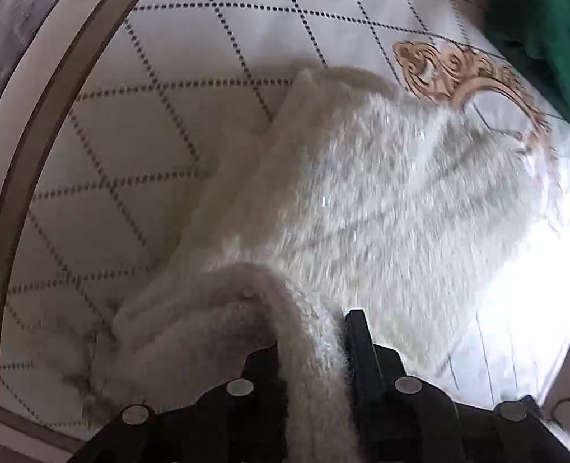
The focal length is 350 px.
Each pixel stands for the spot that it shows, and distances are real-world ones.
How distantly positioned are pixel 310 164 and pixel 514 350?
0.477 meters

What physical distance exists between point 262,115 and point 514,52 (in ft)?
1.060

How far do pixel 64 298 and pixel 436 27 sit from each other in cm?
41.1

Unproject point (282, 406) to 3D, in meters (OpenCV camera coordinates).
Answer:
(-0.001, 0.044, 0.079)

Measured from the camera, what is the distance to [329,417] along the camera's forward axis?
76mm

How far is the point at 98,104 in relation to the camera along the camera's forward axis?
0.659ft

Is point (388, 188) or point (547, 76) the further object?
point (547, 76)

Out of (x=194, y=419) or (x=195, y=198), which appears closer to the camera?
(x=194, y=419)

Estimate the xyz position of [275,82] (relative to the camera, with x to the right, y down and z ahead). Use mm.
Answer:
(-9, -110, 239)

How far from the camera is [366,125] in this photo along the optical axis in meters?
0.201

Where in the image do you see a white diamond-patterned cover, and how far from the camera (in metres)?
[215, 35], 0.218 metres

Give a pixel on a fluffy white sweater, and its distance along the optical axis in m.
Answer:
(372, 209), 0.208 m

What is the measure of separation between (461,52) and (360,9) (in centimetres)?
12.8

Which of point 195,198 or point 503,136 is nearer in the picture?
point 195,198

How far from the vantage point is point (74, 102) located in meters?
0.195

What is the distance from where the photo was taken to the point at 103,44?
193 mm

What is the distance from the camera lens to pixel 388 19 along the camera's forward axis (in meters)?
0.263

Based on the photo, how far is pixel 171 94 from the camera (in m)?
0.217

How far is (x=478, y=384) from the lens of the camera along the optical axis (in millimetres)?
405
